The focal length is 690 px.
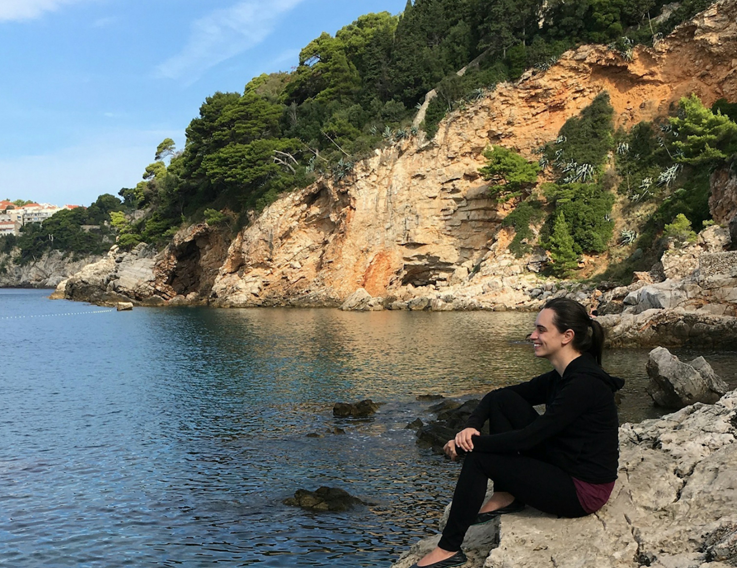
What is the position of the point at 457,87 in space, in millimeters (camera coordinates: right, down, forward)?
(7103, -15789, 56032)

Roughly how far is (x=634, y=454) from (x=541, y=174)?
48.3 metres

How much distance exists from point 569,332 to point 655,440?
2415 mm

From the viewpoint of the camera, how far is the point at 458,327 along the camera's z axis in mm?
36383

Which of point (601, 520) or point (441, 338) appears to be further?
point (441, 338)

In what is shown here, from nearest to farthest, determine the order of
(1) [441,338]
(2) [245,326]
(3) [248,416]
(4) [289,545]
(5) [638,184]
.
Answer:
1. (4) [289,545]
2. (3) [248,416]
3. (1) [441,338]
4. (2) [245,326]
5. (5) [638,184]

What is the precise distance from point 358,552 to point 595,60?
50.9 metres

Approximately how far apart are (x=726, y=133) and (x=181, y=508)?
1593 inches

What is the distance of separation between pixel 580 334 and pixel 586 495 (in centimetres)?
125

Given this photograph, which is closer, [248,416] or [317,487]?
[317,487]

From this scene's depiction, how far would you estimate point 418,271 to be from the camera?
182 ft

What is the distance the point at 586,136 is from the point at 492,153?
7.00m

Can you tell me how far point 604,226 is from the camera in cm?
4787

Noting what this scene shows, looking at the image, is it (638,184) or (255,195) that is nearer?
(638,184)

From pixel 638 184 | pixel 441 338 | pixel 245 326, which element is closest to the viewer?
pixel 441 338

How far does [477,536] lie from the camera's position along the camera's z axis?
5.78m

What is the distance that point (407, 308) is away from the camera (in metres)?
49.9

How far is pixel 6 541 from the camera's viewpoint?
30.4 ft

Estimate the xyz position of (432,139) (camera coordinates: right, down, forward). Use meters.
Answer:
(5.04, -11.42, 55.07)

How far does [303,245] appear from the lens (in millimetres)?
59697

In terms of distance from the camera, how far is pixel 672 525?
526 cm

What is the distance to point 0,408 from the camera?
19166 millimetres

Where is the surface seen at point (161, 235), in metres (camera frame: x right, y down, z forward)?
(-22.07, -5.12, 72.16)
